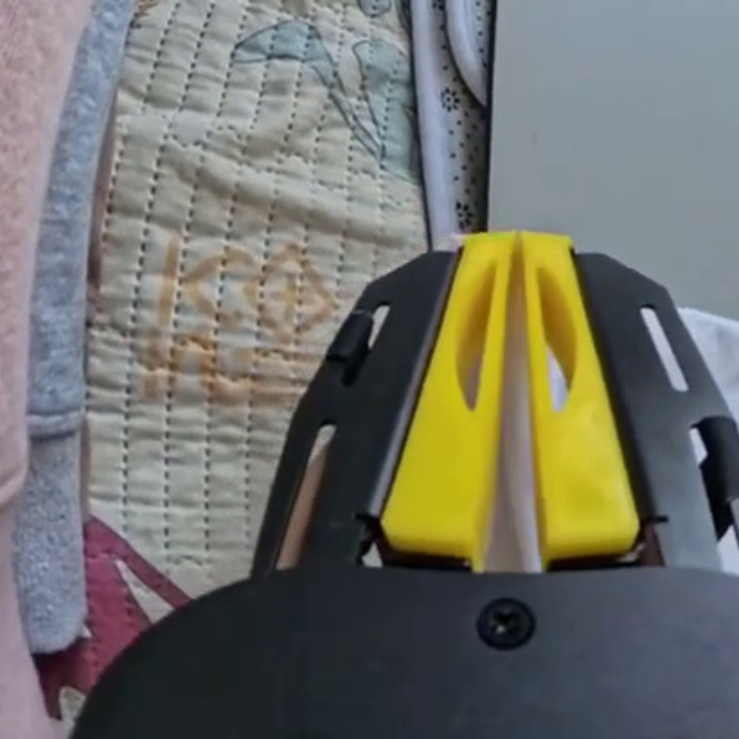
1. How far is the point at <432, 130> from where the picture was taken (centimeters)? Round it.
22 cm.
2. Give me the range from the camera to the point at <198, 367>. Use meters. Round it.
0.19 m.
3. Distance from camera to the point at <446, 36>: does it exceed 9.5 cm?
Yes.
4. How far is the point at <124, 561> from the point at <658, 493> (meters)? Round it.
0.19 m.
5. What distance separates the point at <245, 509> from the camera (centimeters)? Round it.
20 cm.
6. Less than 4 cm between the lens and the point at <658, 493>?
No.
